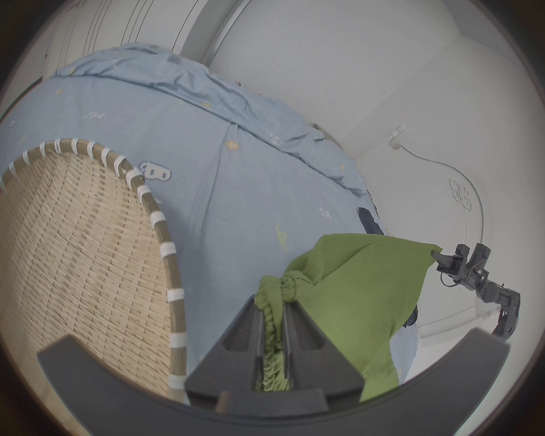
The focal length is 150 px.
Taking depth into account, the surface at (226, 230) and the surface at (321, 90) are 155 cm apart.
Measured from the camera, the surface at (358, 188) is 70 cm away.
Ranking the surface at (301, 238) and the surface at (321, 128) by depth, the farther comes out as the surface at (321, 128).
The surface at (321, 90) sits 105 cm from the camera.
From the lens, the surface at (226, 230) is about 20 cm away.
The estimated depth of the surface at (150, 289) from the camera is 10 cm.
A straight line from the surface at (170, 122) to the surface at (150, 289) would be 32 cm long.
The distance of the surface at (321, 128) from the surface at (301, 238) is about 150 cm.
